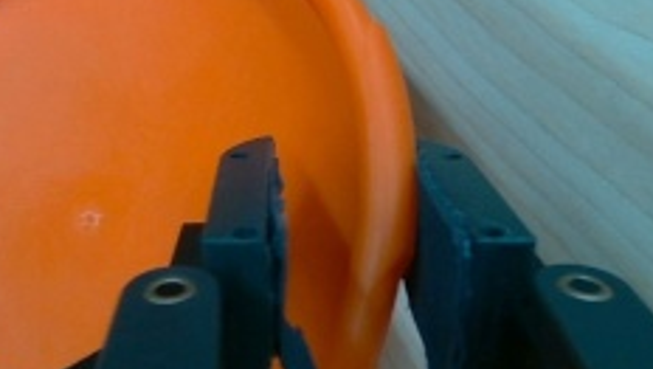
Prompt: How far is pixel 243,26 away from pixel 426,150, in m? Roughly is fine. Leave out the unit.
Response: 0.05

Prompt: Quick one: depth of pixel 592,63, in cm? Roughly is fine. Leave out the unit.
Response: 15

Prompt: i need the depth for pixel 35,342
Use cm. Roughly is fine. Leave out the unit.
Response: 11

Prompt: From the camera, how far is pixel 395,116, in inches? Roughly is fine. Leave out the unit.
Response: 4

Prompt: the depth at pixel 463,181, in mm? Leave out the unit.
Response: 84

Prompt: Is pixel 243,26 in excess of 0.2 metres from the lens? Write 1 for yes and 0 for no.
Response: 0

